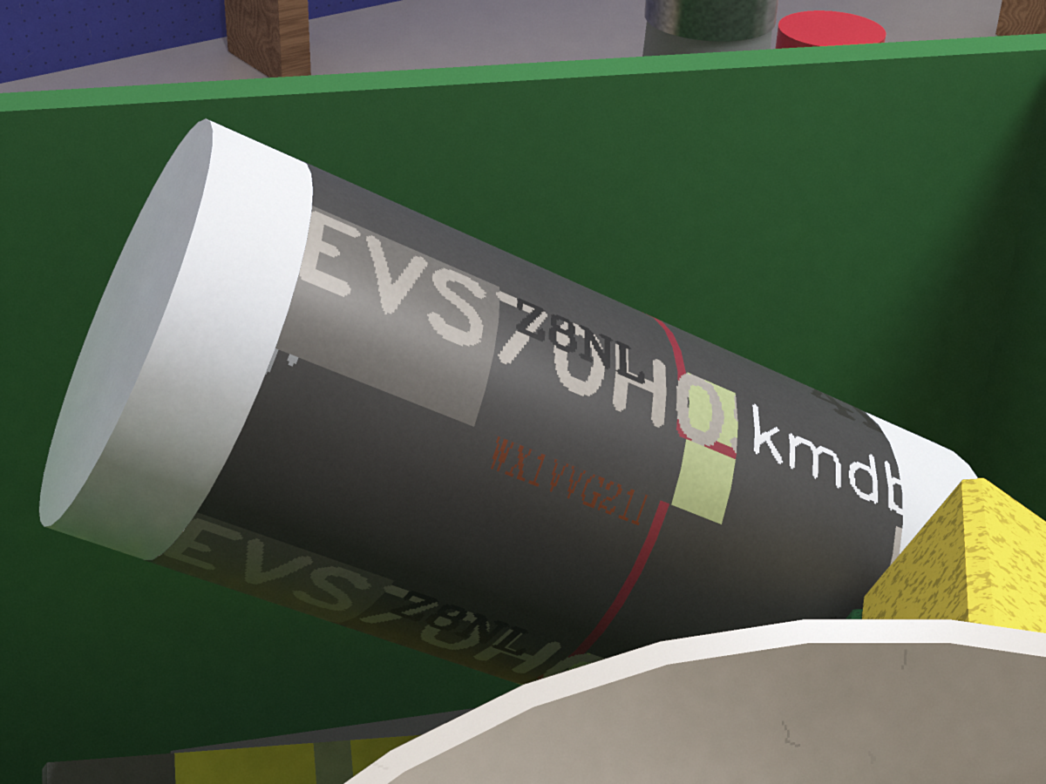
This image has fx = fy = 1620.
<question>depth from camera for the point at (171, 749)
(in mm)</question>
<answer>about 392 mm</answer>
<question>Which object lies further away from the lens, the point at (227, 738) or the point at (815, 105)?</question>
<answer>the point at (227, 738)</answer>
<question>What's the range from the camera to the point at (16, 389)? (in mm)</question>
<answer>about 330 mm</answer>
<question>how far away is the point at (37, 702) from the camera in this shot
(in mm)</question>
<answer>about 375 mm</answer>
